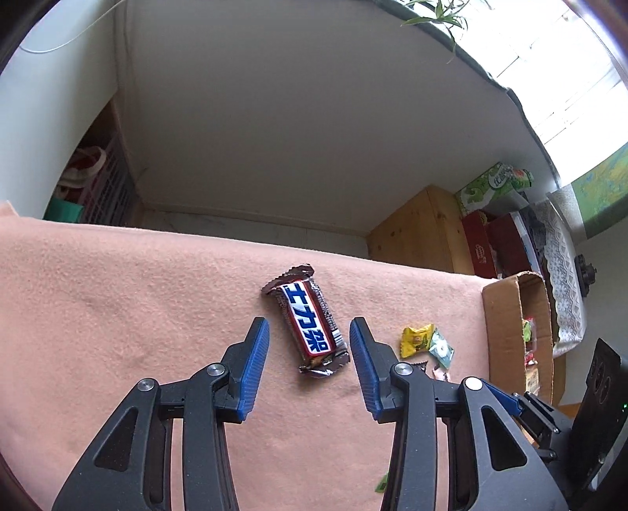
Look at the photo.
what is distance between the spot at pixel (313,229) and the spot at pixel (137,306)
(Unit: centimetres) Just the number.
93.0
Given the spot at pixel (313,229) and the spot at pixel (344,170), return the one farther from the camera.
spot at pixel (313,229)
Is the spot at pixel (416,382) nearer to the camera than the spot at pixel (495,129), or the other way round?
spot at pixel (416,382)
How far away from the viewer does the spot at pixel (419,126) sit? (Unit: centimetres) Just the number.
51.1
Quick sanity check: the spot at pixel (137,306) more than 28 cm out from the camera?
No.
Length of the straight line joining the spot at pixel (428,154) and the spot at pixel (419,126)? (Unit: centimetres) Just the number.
12.4
